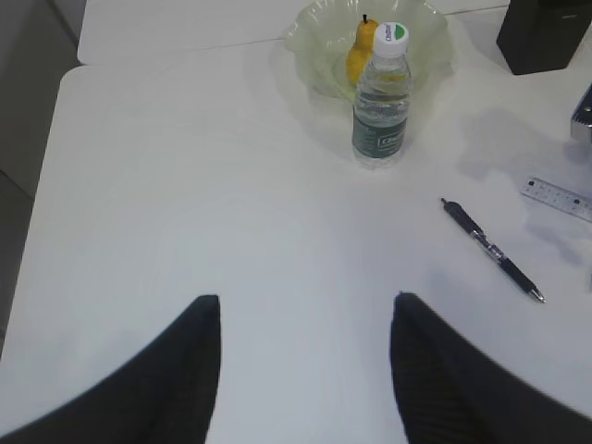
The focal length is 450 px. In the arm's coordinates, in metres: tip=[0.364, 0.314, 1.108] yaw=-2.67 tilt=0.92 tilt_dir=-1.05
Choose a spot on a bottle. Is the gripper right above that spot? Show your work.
Bottle: pixel (381, 92)
Spot straight below the gripper: (319, 440)
Error right in the picture ≈ 0.068 m
Error up in the picture ≈ 0.300 m
Picture right, in the arm's axes = (cos(yaw), sin(yaw)) = (cos(-2.67), sin(-2.67)) = (-0.891, -0.454)
Picture up, in the arm's axes = (-sin(yaw), cos(yaw)) = (0.454, -0.891)
Move = error right × picture right + error up × picture up = 0.068 × (-0.891, -0.454) + 0.300 × (0.454, -0.891) = (0.076, -0.298) m
New position = tip + move = (0.364, 0.314) + (0.076, -0.298) = (0.440, 0.016) m
Length of the move = √(0.076² + (-0.298)²) = 0.308 m
Lined up (within 0.02 m)? 0.308 ≥ 0.02, so no
